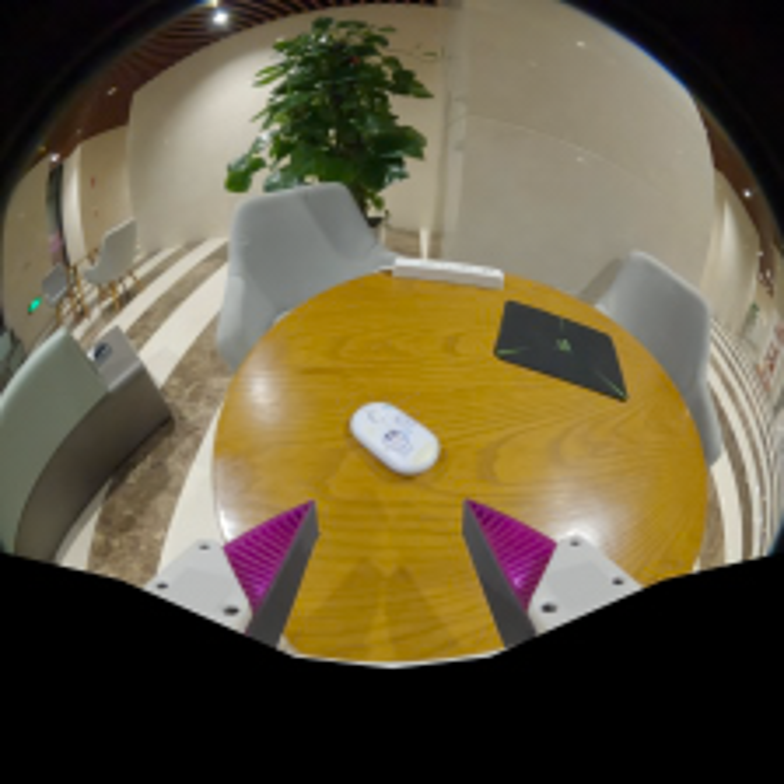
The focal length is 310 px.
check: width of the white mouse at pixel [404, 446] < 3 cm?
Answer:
no
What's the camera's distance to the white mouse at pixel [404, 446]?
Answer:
30.4 cm
